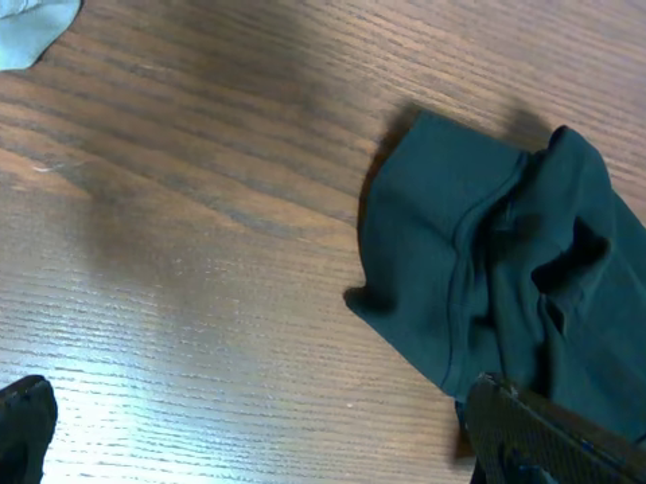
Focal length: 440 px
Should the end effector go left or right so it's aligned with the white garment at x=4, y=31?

Left

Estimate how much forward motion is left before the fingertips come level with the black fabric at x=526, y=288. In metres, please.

Approximately 0.133m

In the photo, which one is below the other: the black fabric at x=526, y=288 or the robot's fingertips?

The robot's fingertips

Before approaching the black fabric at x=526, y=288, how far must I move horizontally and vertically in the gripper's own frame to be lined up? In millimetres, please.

Right by 145mm and down by 56mm

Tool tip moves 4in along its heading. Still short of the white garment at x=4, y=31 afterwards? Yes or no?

Yes

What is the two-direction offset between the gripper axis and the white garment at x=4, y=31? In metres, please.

Left by 0.110m and up by 0.072m

